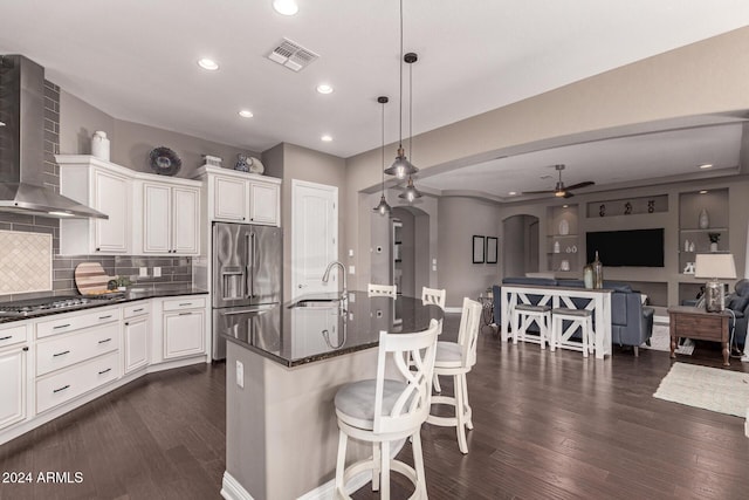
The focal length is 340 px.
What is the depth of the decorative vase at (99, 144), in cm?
368.4
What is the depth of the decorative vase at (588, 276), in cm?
482.4
